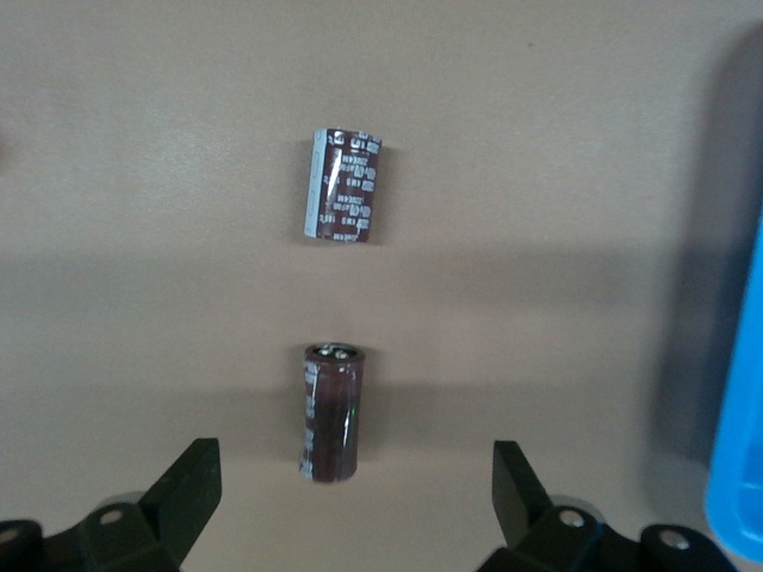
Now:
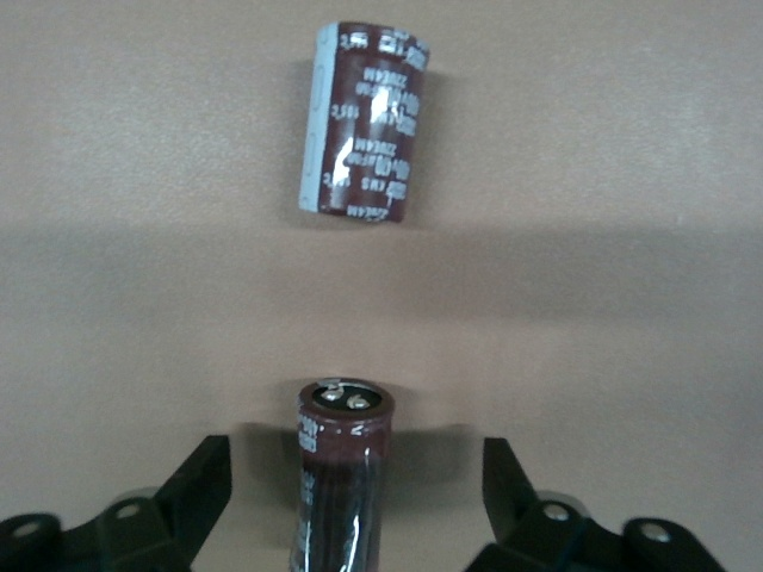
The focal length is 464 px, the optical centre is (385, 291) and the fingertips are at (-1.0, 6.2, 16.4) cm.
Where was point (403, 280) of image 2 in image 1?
[370, 278]
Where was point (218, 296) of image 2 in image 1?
[250, 289]
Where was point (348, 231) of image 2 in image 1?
[335, 247]
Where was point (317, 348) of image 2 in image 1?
[315, 323]
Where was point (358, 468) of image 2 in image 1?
[342, 394]
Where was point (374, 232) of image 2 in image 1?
[351, 248]
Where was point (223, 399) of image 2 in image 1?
[252, 358]
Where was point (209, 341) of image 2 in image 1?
[243, 319]
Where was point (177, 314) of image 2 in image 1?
[222, 301]
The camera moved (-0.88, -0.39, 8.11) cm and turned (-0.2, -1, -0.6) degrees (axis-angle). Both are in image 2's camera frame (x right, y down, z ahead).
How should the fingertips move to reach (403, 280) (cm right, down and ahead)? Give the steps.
In image 1: (370, 278)
Lens distortion: small
With the camera's turn undone = (370, 278) rotated by (0.2, 1, 0.6) degrees = (378, 276)
Parallax in x = 378 - 403 = -25 px
Pixels from centre = 378 - 385 = -7 px
Depth = (focal length * move right - pixels from centre * move ahead) / parallax = (464 * (-0.88) - (-7) * 8.11) / (-25) = (-408.32 - (-56.77)) / (-25) = -351.55 / (-25) = 14.1 cm
Right of the camera = (x - centre x) * depth / focal length = (403 - 385) * 14.1 / 464 = 0.5 cm
Down from the camera = (y - centre y) * depth / focal length = (280 - 291) * 14.1 / 464 = -0.3 cm
From the fingertips = (right, down, depth) - fingertips = (0.5, -0.3, 14.1) - (-1.0, 6.2, 16.4) = (1.5, -6.5, -2.3) cm
Would closing now pinch that exact spot? no
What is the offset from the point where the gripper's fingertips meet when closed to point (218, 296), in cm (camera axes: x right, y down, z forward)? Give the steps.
In image 1: (250, 289)
Lens distortion: small
With the camera's turn undone = (250, 289) rotated by (0.2, 1, 0.6) degrees = (259, 286)
Parallax in x = 259 - 218 = 41 px
Pixels from centre = 259 - 385 = -126 px
Depth = (focal length * move right - pixels from centre * move ahead) / parallax = (464 * (-0.88) - (-126) * 8.11) / 41 = (-408.32 - (-1021.86)) / 41 = 613.54 / 41 = 15.0 cm
Right of the camera = (x - centre x) * depth / focal length = (218 - 385) * 15.0 / 464 = -5.4 cm
Down from the camera = (y - centre y) * depth / focal length = (296 - 291) * 15.0 / 464 = 0.2 cm
From the fingertips = (right, down, depth) - fingertips = (-5.4, 0.2, 15.0) - (-1.0, 6.2, 16.4) = (-4.4, -6.0, -1.4) cm
Would closing now pinch that exact spot? no
